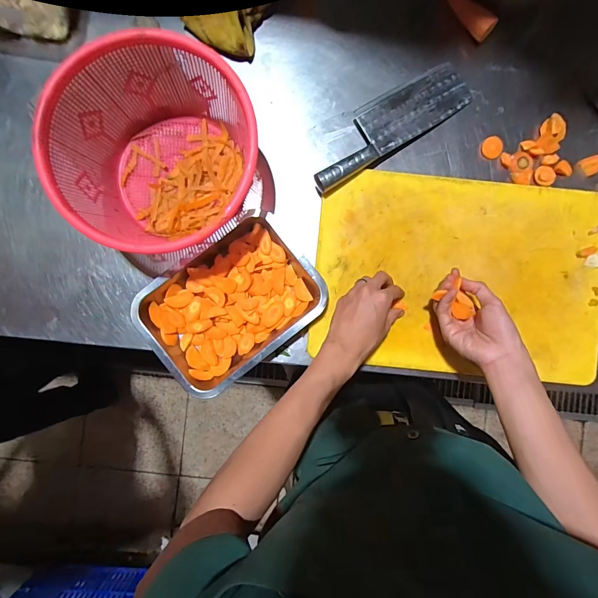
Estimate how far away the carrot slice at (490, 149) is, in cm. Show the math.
Endpoints: (492, 135), (492, 160)
Actual size ~ 3.8 cm
Size in pixels = 160 - 135 = 25 px
Focal length ~ 330 px
Distance = focal length * actual size / size in pixels = 330 * 3.8 / 25 = 50.2 cm
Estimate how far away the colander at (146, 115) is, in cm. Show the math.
Endpoints: (32, 140), (257, 140)
Actual size ~ 30.4 cm
Size in pixels = 257 - 32 = 225 px
Distance = focal length * actual size / size in pixels = 330 * 30.4 / 225 = 44.6 cm
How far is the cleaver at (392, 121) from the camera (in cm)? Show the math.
Endpoints: (314, 177), (468, 86)
Actual size ~ 27.1 cm
Size in pixels = sqrt((468 - 314)**2 + (177 - 86)**2) = 179 px
Distance = focal length * actual size / size in pixels = 330 * 27.1 / 179 = 50.0 cm
